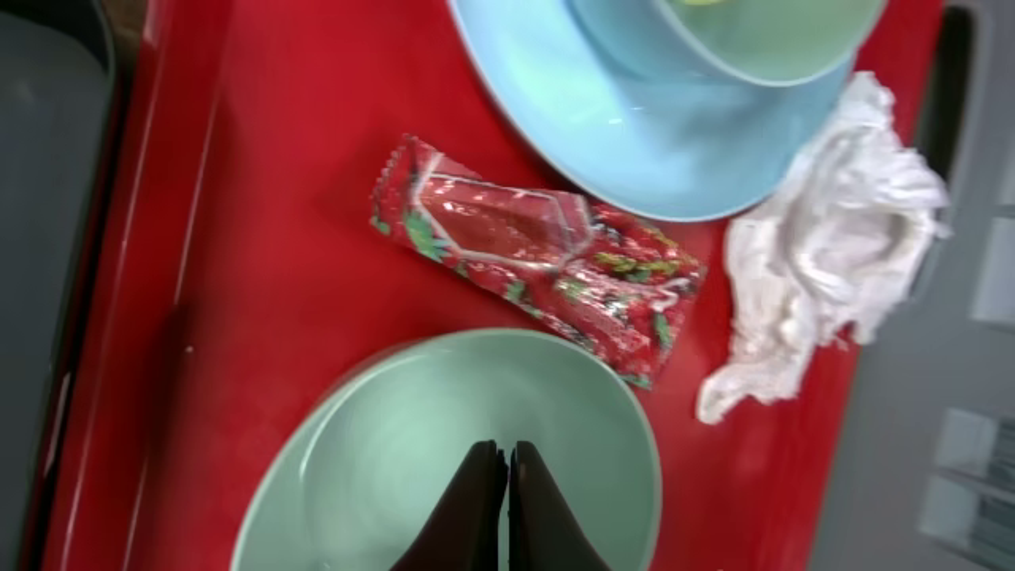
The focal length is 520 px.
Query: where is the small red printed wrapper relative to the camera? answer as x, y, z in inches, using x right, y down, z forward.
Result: (0.4, -0.4, 6.9)
